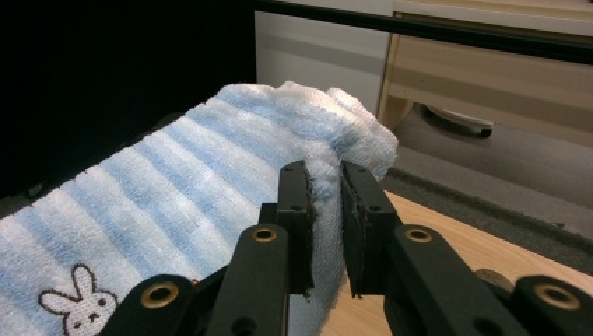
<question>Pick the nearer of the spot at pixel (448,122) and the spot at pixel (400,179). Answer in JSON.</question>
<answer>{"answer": "spot at pixel (400,179)"}</answer>
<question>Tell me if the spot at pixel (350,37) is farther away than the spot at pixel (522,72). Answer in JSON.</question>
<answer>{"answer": true}</answer>
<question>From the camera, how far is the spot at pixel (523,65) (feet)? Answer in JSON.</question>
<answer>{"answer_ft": 3.4}</answer>
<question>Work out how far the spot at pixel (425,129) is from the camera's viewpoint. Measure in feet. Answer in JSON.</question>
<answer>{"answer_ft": 5.7}</answer>
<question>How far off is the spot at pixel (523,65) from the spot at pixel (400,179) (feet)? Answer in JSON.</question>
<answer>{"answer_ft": 2.1}</answer>
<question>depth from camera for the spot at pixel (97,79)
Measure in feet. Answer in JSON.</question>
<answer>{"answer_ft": 3.9}</answer>
